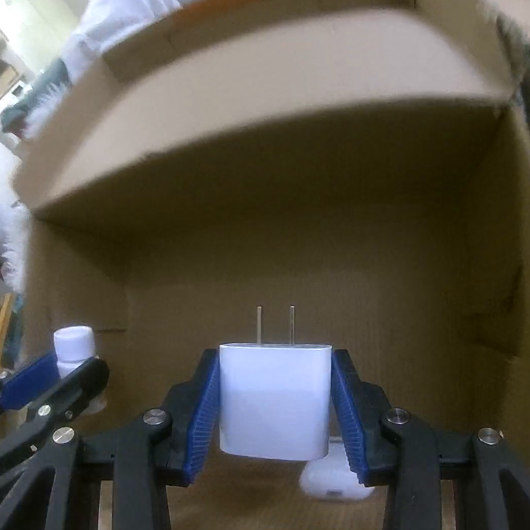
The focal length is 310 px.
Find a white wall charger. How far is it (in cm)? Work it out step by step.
Pixel: (274, 400)
Opposite edges: (220, 383), (330, 383)
Size in the image = 330 - 220 = 110 px
Real size ≈ 3.8 cm
Distance = focal length · real size / size in the image = 310 · 3.8 / 110 = 10.7 cm
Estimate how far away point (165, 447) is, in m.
0.067
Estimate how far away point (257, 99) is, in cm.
12.0
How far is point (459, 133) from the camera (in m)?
0.103
